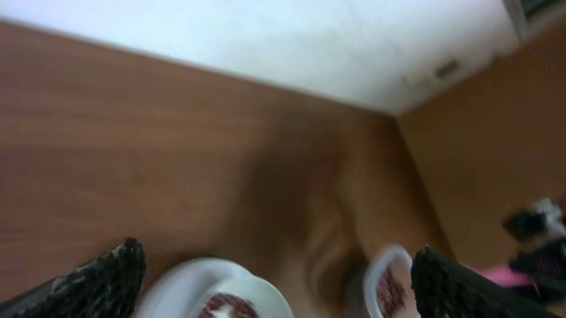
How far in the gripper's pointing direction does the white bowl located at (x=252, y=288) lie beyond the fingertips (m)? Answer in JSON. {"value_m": 0.138}
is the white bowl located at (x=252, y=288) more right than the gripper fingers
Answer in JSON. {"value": false}
